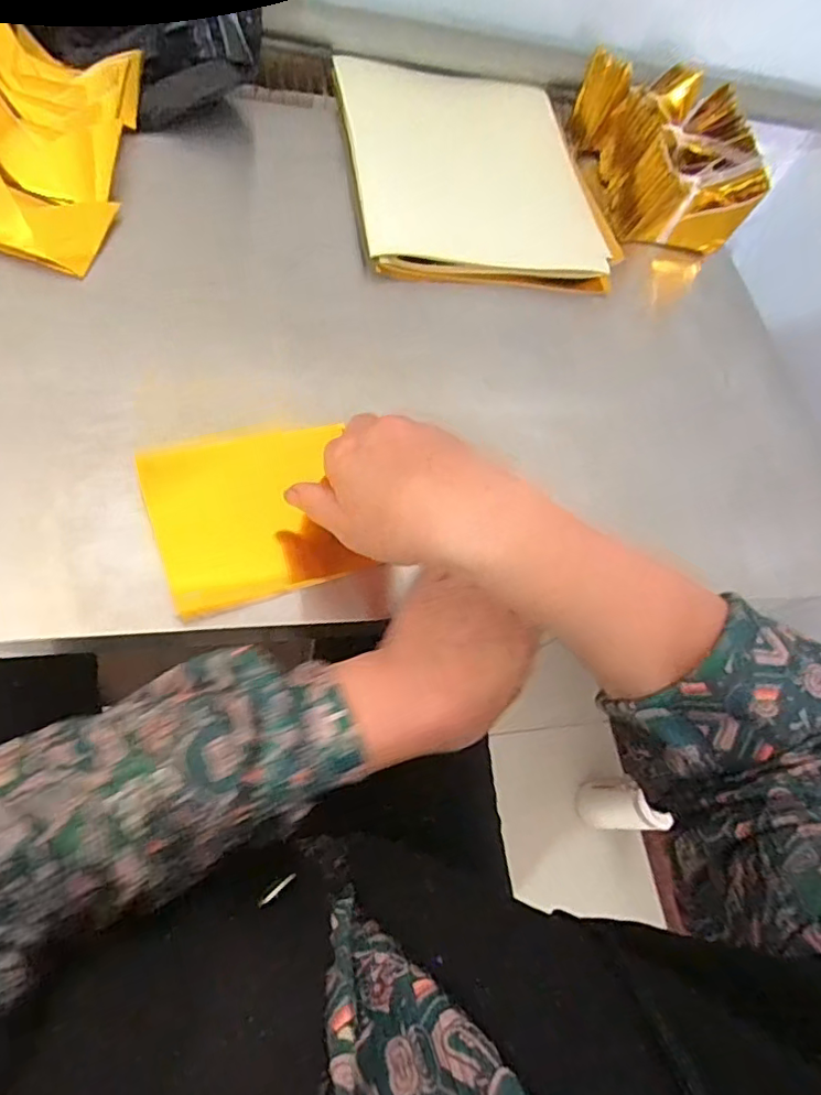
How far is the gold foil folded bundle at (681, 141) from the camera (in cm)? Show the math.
Edges: (678, 65), (678, 252)
Physical size ≈ 17.9 cm
Apparent size = 252 − 65 = 187 px
Focal length ≈ 620 px
Depth = focal length × physical size ÷ apparent size = 620 × 17.9 ÷ 187 = 59.3 cm
